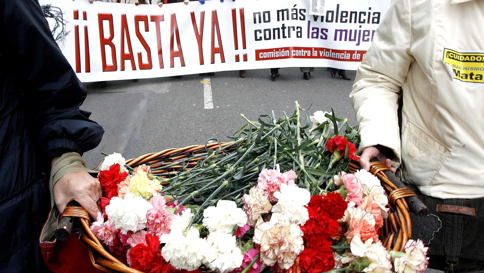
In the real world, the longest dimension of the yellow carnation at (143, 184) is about 6 cm.
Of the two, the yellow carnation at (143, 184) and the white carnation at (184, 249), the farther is the yellow carnation.
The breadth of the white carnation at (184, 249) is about 7 cm.
